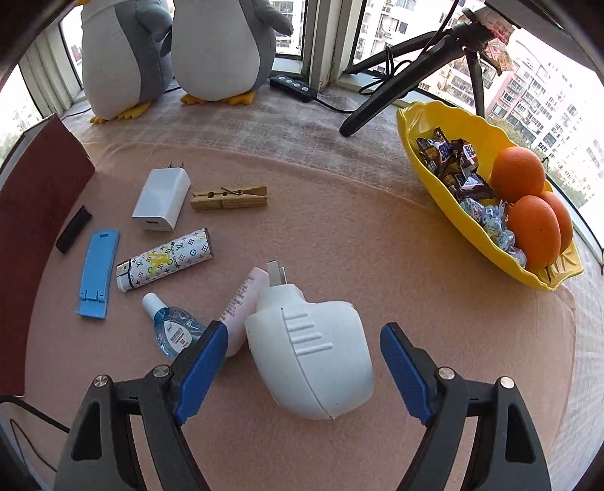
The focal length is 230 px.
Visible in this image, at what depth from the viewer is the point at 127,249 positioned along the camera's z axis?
0.153m

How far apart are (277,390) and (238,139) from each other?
21.7 centimetres

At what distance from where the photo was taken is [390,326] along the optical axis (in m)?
0.104

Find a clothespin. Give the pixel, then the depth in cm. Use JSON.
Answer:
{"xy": [228, 197], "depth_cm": 16.1}

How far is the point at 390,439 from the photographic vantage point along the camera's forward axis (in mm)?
118

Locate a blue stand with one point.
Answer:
(97, 272)

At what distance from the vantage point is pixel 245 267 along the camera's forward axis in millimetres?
156

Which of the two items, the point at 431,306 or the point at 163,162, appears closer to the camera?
the point at 431,306

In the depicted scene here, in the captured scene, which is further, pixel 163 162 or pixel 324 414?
pixel 163 162

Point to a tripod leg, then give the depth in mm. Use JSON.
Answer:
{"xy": [381, 102], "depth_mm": 176}

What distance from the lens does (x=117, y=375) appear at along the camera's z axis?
0.117 metres

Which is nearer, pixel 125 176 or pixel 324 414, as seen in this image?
pixel 324 414

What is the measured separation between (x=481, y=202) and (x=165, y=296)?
0.985 feet

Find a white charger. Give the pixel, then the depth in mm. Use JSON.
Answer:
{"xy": [162, 198], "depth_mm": 146}

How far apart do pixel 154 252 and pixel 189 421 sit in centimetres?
12.0

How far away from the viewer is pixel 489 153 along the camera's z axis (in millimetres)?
197

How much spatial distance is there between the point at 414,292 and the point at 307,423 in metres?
0.117

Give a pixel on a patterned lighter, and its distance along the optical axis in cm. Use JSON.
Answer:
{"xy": [165, 261], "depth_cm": 14.1}

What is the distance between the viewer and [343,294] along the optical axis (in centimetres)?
15.3

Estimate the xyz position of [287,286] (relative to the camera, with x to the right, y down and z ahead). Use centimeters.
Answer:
(-0.7, 1.1, 11.3)

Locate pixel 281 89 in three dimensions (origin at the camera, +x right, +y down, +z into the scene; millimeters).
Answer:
(-29, -225, 242)

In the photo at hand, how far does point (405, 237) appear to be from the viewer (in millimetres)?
173

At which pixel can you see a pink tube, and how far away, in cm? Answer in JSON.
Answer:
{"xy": [241, 302], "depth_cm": 12.7}
